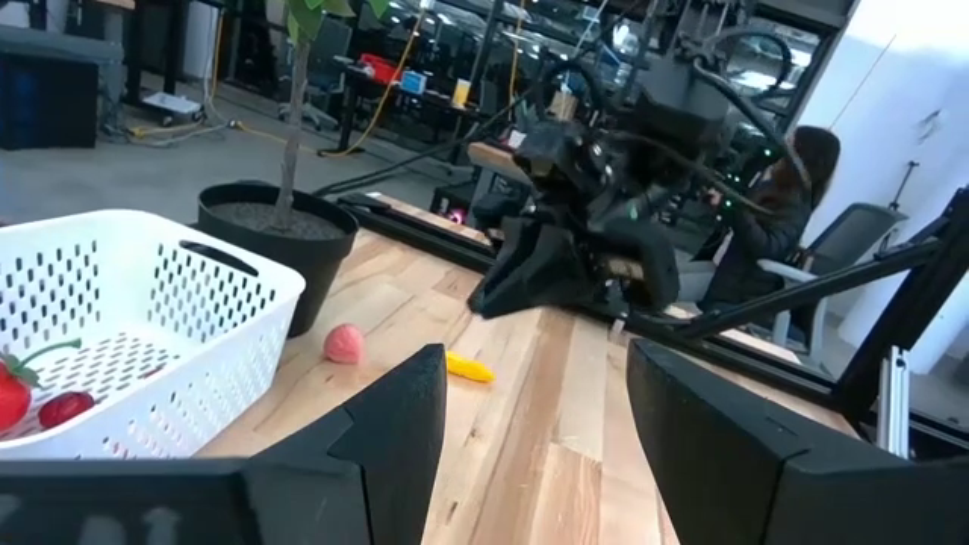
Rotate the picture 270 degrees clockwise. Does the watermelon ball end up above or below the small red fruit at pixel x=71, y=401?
above
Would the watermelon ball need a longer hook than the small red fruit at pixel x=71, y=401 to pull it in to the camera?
yes
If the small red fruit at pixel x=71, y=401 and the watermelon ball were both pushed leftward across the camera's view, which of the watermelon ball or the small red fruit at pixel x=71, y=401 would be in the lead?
the small red fruit
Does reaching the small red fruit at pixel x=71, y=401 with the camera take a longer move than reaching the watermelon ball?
no
